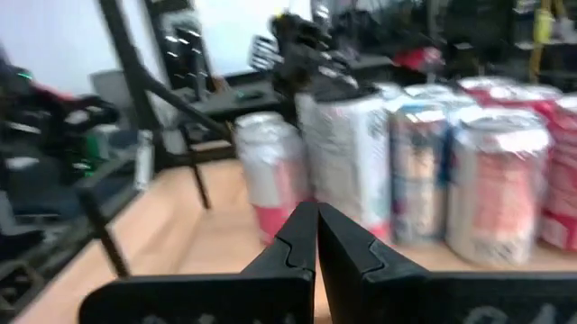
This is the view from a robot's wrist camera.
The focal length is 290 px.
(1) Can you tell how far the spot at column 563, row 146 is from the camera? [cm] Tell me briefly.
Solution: Estimated at 21.5 cm.
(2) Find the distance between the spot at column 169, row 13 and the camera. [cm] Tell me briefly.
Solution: Roughly 321.0 cm from the viewpoint.
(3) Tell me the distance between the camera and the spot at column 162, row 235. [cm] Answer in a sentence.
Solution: It's 45.9 cm away.
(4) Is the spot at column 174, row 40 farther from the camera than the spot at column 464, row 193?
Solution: yep
